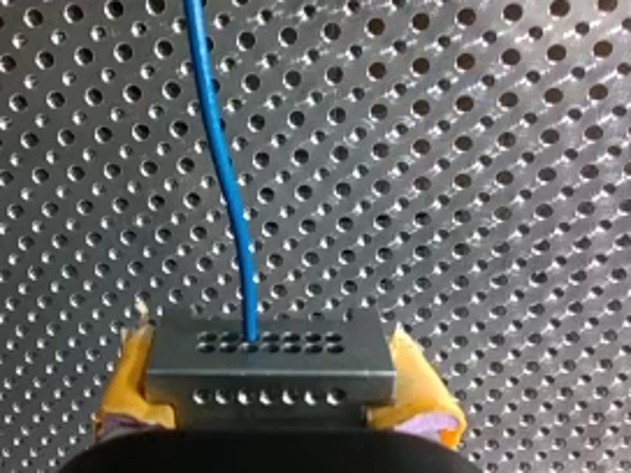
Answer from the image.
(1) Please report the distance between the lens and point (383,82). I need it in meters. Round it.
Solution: 0.34 m.
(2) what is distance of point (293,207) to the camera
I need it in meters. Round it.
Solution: 0.37 m.
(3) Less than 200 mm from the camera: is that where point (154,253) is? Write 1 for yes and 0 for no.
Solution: 0
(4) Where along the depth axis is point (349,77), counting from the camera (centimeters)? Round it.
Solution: 34 cm.
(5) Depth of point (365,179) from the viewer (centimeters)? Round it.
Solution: 36 cm.
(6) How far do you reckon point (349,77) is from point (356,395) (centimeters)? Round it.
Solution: 24 cm.
